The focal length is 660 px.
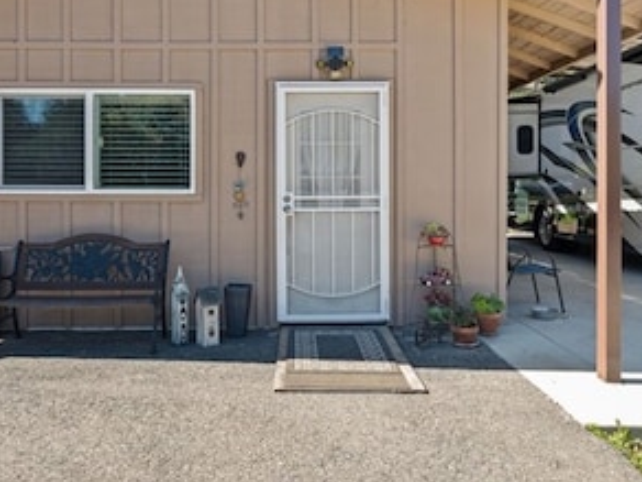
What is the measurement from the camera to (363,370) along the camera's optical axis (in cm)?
453

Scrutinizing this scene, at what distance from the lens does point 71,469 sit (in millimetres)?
3097

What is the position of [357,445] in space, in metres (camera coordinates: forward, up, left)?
(3.41, -1.01, -0.17)

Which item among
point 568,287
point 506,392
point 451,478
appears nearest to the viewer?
point 451,478

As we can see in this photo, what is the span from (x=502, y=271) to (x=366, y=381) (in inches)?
80.1

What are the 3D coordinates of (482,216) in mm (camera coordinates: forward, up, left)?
(5692, 224, -1376)

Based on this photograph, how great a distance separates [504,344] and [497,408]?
1372mm

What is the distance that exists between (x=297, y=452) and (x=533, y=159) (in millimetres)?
9195

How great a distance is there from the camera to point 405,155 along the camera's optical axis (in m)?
5.57

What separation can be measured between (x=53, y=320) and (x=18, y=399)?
65.1 inches

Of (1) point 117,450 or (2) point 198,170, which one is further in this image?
(2) point 198,170

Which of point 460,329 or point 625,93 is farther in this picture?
point 625,93

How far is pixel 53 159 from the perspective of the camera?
5454 millimetres

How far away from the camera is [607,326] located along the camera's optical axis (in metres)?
4.33

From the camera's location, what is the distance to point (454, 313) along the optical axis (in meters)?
5.28

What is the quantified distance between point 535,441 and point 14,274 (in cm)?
401

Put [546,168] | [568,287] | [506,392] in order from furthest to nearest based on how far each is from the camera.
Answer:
[546,168], [568,287], [506,392]

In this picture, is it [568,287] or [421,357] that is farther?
[568,287]

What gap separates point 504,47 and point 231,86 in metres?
2.36

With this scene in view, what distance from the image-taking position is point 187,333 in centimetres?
530

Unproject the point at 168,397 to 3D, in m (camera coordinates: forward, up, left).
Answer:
(4.06, -0.93, 0.93)

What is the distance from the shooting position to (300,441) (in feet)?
11.3

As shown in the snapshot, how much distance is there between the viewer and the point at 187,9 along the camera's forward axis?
5.37 metres
